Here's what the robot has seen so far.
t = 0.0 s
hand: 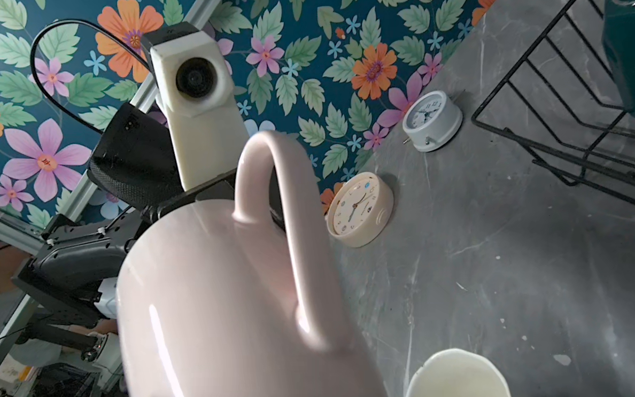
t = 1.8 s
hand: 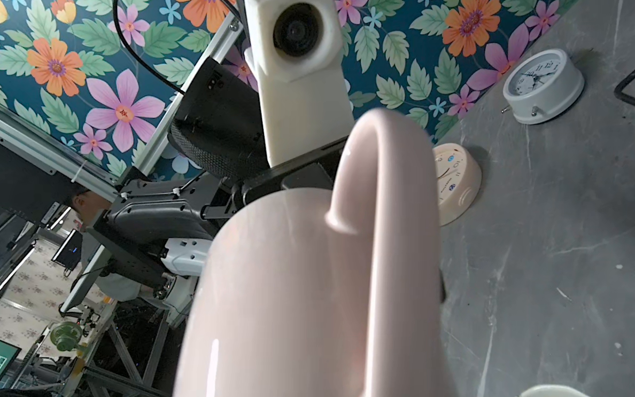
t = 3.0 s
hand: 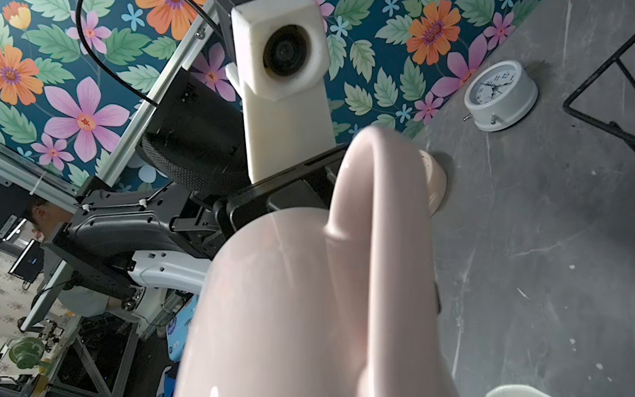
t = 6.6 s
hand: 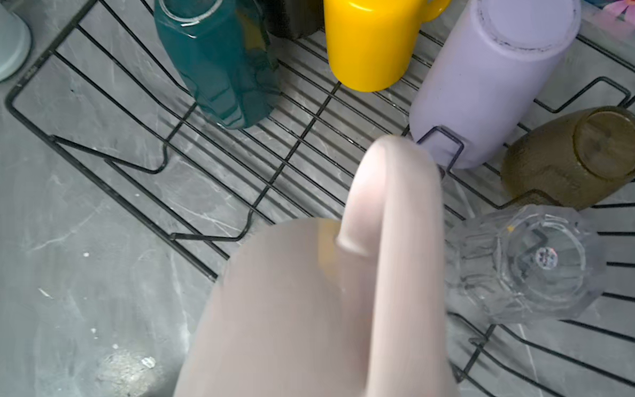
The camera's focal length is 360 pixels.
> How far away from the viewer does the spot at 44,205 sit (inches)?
14.6 inches, roughly.
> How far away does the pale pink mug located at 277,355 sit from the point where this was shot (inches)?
The pale pink mug located at 277,355 sits about 2.7 inches away.
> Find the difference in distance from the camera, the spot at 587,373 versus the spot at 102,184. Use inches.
Roughly 2.4 inches.
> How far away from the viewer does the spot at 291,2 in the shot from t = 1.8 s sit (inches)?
Approximately 5.7 inches.
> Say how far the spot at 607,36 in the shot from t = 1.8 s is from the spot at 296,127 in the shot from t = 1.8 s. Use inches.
It's about 20.7 inches.
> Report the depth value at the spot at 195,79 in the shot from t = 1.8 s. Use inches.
That's 9.1 inches.
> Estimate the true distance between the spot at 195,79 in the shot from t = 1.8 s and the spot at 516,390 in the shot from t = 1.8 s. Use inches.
I get 15.1 inches.
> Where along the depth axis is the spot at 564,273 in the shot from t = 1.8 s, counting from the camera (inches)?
It's 14.6 inches away.
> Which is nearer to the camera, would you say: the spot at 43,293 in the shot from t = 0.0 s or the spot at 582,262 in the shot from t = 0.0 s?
It's the spot at 582,262 in the shot from t = 0.0 s.
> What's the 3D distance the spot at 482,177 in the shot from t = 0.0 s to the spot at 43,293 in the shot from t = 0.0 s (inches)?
Close to 22.6 inches.
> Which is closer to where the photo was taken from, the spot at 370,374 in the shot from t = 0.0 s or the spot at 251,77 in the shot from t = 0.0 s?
The closer one is the spot at 370,374 in the shot from t = 0.0 s.
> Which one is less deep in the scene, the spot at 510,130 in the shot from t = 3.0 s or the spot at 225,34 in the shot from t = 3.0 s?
Going with the spot at 225,34 in the shot from t = 3.0 s.
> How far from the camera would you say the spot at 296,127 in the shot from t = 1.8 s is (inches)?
Its depth is about 7.4 inches.
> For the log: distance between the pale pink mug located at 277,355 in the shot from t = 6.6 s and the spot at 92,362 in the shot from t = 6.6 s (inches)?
It's about 13.8 inches.
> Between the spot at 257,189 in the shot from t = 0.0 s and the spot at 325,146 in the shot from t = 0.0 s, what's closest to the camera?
The spot at 257,189 in the shot from t = 0.0 s is in front.
